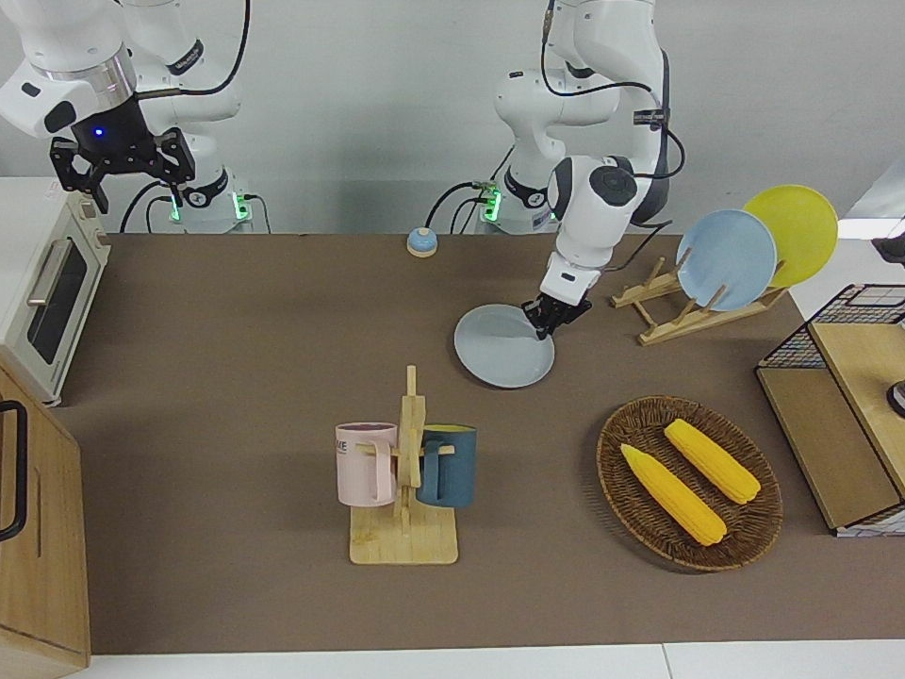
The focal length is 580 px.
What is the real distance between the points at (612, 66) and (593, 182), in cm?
19.3
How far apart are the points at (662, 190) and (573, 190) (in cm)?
14.4
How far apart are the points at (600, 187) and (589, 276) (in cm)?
14.6
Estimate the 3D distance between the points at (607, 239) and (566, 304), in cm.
15.2
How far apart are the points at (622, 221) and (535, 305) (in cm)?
22.5
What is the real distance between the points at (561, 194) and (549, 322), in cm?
24.6
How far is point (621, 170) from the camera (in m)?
0.824
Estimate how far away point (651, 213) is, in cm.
90.6
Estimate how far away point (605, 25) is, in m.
0.819
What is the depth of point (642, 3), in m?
0.806
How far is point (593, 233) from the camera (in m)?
0.840
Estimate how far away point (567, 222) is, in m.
0.872
